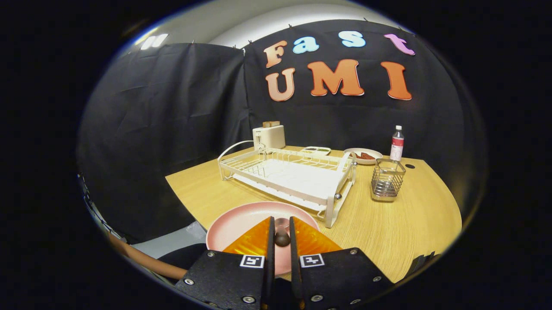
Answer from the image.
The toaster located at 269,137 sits 72.1 cm from the camera.
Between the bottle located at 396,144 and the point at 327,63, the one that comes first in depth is the bottle located at 396,144.
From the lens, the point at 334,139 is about 83.4 cm away.
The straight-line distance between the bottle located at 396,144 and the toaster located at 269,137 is 62.8 cm.
